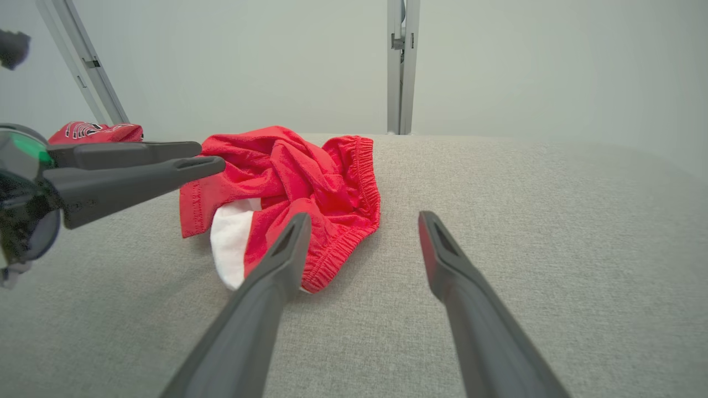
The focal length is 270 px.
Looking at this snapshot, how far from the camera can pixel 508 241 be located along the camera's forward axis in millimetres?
247

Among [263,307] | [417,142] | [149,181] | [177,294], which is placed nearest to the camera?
[263,307]

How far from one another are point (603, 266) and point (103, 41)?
1.315 metres

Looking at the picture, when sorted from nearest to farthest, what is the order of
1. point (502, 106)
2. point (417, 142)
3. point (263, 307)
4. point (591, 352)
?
1. point (263, 307)
2. point (591, 352)
3. point (417, 142)
4. point (502, 106)

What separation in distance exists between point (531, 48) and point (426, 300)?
725 millimetres

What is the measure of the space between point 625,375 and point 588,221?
15.0cm

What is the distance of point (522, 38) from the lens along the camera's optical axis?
0.637m

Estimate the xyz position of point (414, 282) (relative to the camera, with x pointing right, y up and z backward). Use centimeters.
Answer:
(4.9, -6.7, -21.9)

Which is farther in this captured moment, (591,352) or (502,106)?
(502,106)

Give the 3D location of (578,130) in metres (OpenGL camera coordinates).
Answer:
(0.603, 0.184, -0.718)

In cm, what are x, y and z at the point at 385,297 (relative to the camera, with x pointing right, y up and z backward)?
(2.5, -7.7, -21.1)

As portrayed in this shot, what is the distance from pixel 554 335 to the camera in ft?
0.598

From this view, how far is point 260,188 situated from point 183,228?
0.077 meters

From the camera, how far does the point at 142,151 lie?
187mm

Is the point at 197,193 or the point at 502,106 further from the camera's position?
the point at 502,106

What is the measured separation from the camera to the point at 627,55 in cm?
60.3

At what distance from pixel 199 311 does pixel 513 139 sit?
0.493 metres

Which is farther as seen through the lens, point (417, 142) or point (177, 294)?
point (417, 142)

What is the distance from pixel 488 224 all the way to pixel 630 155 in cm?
32.1

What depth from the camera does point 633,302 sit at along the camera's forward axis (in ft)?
0.638

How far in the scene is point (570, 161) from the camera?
370 mm

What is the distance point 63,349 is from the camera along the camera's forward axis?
0.660 feet

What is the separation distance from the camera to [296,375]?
17.8 centimetres
